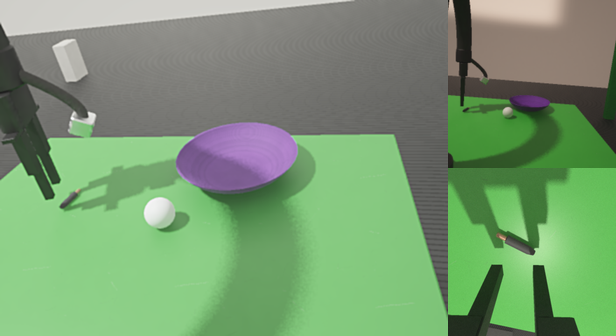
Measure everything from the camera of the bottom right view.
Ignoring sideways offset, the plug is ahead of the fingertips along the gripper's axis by two centimetres.
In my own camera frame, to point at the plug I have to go up.
